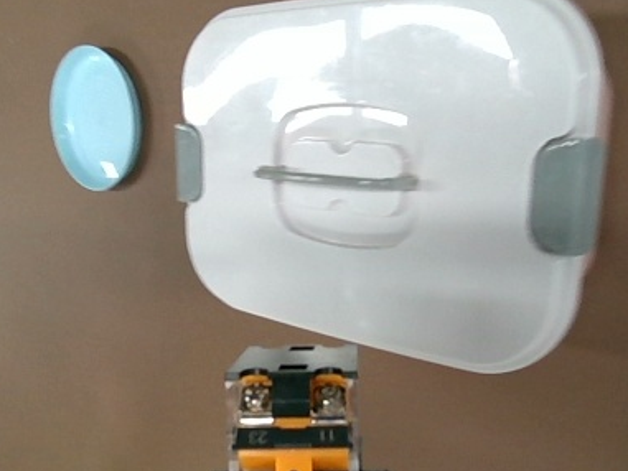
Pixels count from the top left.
**I want the one farther from the camera, the point at x=541, y=293 or the point at x=63, y=356.**
point at x=63, y=356

**I'd like the distance from the camera to the orange switch near x=295, y=435. Answer in inches. Number only.**
5.4

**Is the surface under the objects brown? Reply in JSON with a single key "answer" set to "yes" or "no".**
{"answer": "yes"}

**What distance is the point at x=398, y=122 from the camera at, in inches? Number only.**
16.6

**How far does the white lidded box near x=386, y=205 lie from the point of view of this shot, in inches? Number only.**
17.2

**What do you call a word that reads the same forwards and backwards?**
A word that reads the same forwards and backwards is called a palindrome.

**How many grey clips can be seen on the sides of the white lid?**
There are two grey clips on the sides of the lid.

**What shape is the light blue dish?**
Oval

